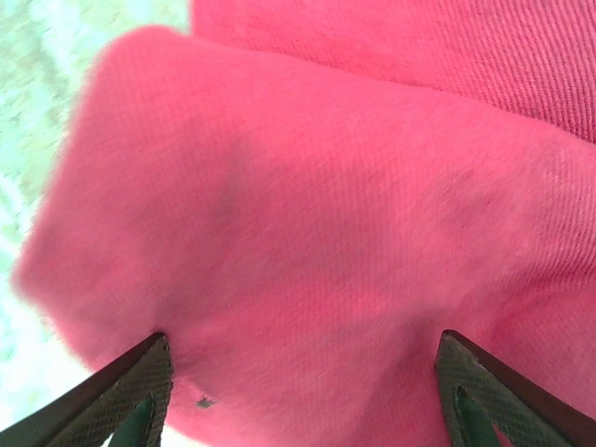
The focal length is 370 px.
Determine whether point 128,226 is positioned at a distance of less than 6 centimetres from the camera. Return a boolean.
false
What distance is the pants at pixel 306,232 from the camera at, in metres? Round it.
0.09
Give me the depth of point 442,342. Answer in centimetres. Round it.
9
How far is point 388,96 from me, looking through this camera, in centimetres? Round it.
10
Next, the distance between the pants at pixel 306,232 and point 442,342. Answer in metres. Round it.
0.04
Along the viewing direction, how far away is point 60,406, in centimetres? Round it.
6
